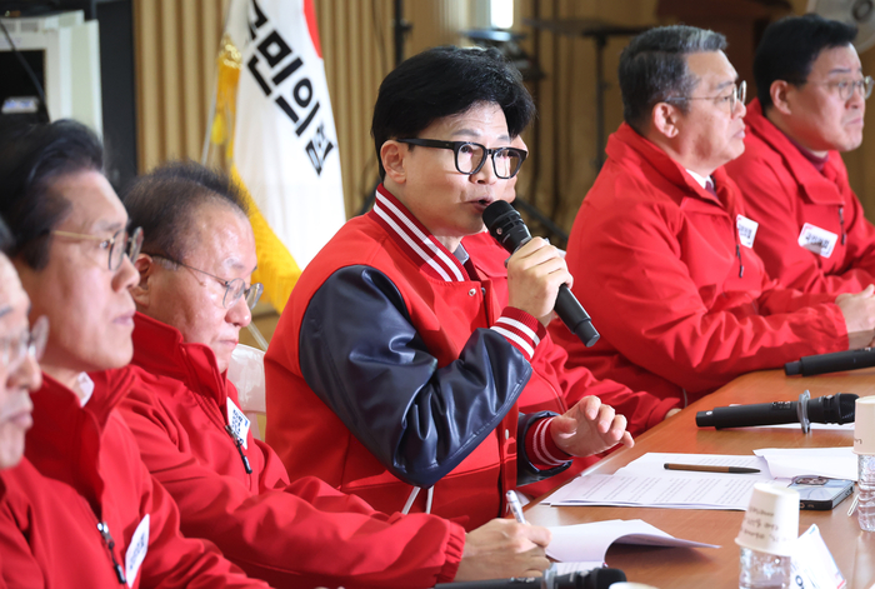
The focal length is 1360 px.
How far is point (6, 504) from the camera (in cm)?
128.7
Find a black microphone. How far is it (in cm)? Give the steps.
Position in the image: (783, 413)
Edges: (696, 419), (854, 407)
Size in pixels = √((854 − 696)² + (419 − 407)²) = 158 px
Real size ≈ 23.1 cm
Distance from the camera = focal length × real size / size in pixels = 1360 × 23.1 / 158 = 198.8 cm
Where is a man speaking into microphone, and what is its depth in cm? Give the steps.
Position in the image: (434, 318)
Edges: (423, 509), (449, 48)
Size in pixels = √((449 − 423)² + (509 − 48)²) = 462 px
Real size ≈ 63.6 cm
Distance from the camera = focal length × real size / size in pixels = 1360 × 63.6 / 462 = 187.2 cm
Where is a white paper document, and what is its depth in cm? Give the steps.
Position in the image: (658, 492)
Edges: (545, 502), (753, 489)
Size in pixels = √((753 − 545)² + (502 − 489)²) = 208 px
Real size ≈ 26.2 cm
Distance from the camera = focal length × real size / size in pixels = 1360 × 26.2 / 208 = 171.3 cm
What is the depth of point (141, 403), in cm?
156.1
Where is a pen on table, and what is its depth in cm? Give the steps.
Position in the image: (710, 468)
Edges: (663, 465), (759, 470)
Size in pixels = √((759 − 663)² + (470 − 465)²) = 96 px
Real size ≈ 12.7 cm
Distance from the camera = focal length × real size / size in pixels = 1360 × 12.7 / 96 = 179.9 cm
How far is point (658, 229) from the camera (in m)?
2.50
